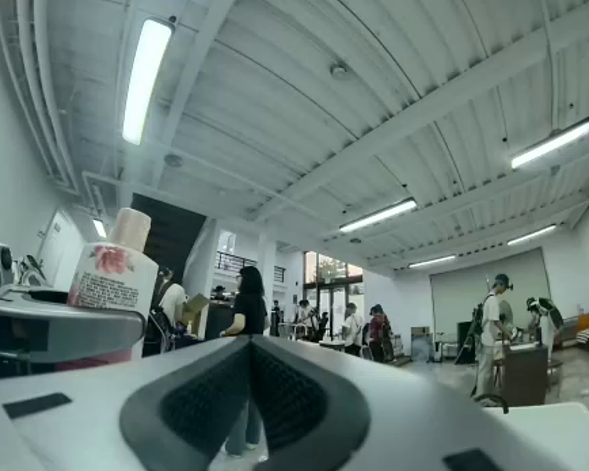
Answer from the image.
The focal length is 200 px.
Figure out the depth difference between the spot at pixel (288, 79) and the closer bottle at (114, 276)
Use feet. Use a full sentence.
In this image, the spot at pixel (288, 79) is behind the bottle at (114, 276) by roughly 4.5 feet.
The spot at pixel (356, 209) closer than 5.5 feet to the lens?
No.
Give me the range from the camera to the spot at pixel (240, 90). Use feet. Use a full sentence.
From where the picture was taken, the spot at pixel (240, 90) is about 5.1 feet away.
Need to know the nearer one: the spot at pixel (120, 179) or the spot at pixel (209, 69). Use a full sentence.
The spot at pixel (120, 179) and the spot at pixel (209, 69) differ in depth, and the closer of them is the spot at pixel (209, 69).
Which of the spot at pixel (291, 181) and the spot at pixel (348, 136) is the camera farther from? Use a full sentence.
For the spot at pixel (291, 181) versus the spot at pixel (348, 136), the deeper object is the spot at pixel (291, 181).
